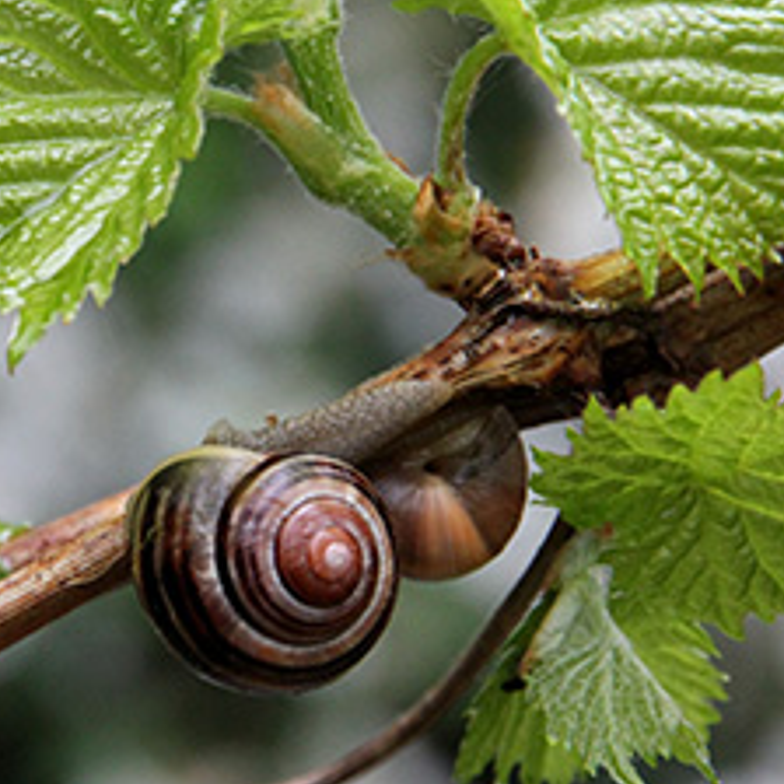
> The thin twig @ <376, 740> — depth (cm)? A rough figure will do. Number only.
22
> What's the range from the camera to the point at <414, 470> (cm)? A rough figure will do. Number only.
20
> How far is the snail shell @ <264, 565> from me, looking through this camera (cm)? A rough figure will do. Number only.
19
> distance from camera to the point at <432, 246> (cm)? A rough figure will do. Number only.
20
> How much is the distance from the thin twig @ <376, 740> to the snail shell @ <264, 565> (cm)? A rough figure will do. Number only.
4
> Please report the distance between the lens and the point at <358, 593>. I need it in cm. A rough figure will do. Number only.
19
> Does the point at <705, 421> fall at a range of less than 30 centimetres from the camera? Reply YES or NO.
YES
